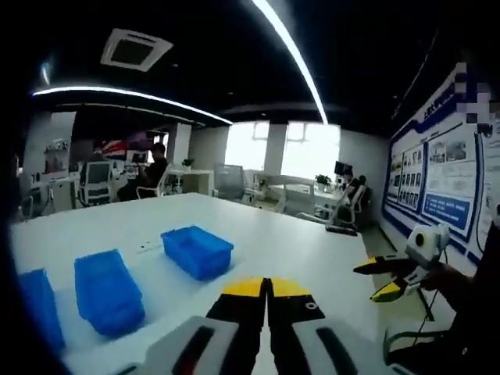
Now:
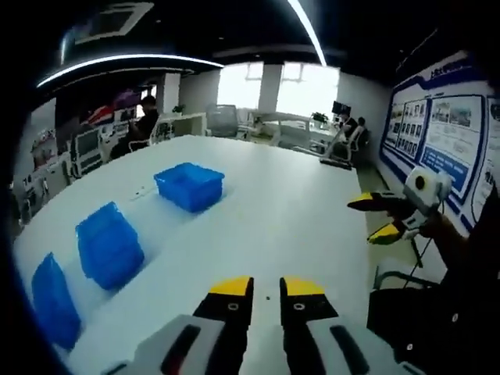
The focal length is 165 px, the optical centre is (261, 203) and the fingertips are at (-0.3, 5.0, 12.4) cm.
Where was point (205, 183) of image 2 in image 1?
[214, 252]
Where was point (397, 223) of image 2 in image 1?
[398, 281]
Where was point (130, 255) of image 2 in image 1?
[131, 310]
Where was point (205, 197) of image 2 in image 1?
[213, 267]
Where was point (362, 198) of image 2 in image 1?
[368, 263]
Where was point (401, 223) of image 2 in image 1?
[402, 281]
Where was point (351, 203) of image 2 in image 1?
[357, 268]
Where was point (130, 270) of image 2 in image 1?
[130, 324]
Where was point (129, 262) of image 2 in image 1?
[129, 317]
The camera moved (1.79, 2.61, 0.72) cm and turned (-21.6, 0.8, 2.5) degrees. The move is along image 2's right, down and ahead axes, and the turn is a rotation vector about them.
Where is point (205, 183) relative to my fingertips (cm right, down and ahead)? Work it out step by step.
Same point in image 1: (214, 252)
Lens distortion: small
Without the rotation = (214, 252) rotated by (21.6, -0.8, -2.5) degrees = (214, 190)
Disparity in x = 214 − 205 = 9 px, too small to triangulate
Depth by eye ≈ 33.8 cm
Right of the camera ≈ -12.2 cm
Down from the camera ≈ -4.3 cm
From the fingertips = (right, down, depth) − fingertips = (-12.2, -4.3, 33.8) − (-0.3, 5.0, 12.4) = (-11.9, -9.3, 21.4) cm
If I closed now, would that point be between the fingertips? no
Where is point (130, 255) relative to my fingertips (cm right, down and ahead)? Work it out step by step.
Same point in image 1: (131, 310)
Lens distortion: too large to triangulate
Depth by eye ≈ 19.0 cm
Right of the camera ≈ -20.8 cm
Down from the camera ≈ 8.4 cm
From the fingertips = (right, down, depth) − fingertips = (-20.8, 8.4, 19.0) − (-0.3, 5.0, 12.4) = (-20.5, 3.4, 6.6) cm
If I closed now, would that point be between the fingertips? no
